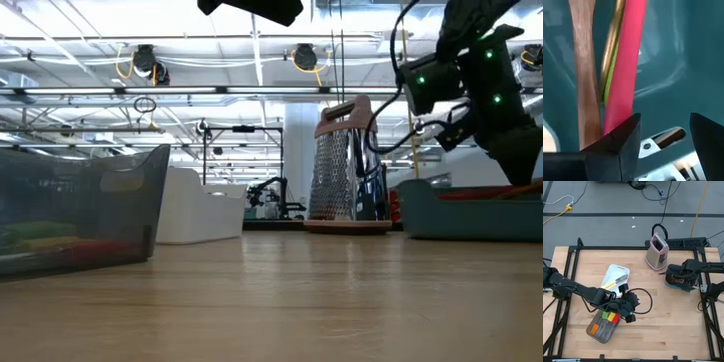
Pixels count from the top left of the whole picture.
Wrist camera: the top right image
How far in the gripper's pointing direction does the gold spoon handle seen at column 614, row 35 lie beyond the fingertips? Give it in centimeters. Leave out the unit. 1.9
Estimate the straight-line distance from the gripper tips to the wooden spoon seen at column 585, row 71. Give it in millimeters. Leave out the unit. 58
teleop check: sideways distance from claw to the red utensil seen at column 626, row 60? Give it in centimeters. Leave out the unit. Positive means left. +2.3
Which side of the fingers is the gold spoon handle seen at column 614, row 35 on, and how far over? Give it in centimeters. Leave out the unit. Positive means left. +3.4
